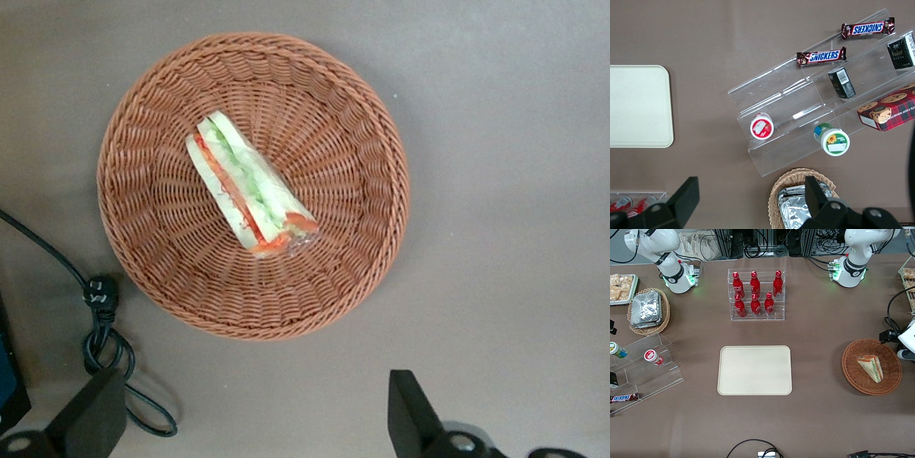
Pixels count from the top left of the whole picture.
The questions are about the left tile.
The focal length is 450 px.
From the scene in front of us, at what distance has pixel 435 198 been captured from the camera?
0.468 meters

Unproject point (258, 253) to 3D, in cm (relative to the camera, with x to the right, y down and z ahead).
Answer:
(-3.7, 1.9, 35.7)

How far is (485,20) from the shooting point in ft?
1.373

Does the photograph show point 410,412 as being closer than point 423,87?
Yes

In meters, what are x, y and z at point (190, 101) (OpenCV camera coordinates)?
(-0.111, -0.124, 0.433)

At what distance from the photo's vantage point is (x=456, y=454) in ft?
0.327

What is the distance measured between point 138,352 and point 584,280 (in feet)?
1.682

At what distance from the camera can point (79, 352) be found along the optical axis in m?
0.531

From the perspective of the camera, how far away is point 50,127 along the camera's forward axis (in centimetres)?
45.5

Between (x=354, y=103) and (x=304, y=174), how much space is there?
8.8cm

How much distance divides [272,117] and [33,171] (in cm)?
26.4

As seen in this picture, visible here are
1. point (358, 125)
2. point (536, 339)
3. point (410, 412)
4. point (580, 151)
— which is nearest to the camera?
point (410, 412)

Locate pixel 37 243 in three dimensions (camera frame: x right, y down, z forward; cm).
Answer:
(-29.7, 1.5, 48.8)

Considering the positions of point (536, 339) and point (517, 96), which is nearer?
point (517, 96)

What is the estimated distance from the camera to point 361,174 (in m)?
0.450

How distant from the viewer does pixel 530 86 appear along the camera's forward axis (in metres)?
0.434

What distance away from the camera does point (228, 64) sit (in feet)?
1.309

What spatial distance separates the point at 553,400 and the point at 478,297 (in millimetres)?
168

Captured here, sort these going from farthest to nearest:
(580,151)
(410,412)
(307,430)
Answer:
(307,430)
(580,151)
(410,412)

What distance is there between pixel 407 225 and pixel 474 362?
18.6 centimetres

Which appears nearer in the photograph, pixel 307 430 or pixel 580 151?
pixel 580 151

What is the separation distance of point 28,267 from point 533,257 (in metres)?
0.559

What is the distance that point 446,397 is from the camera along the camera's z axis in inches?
21.14
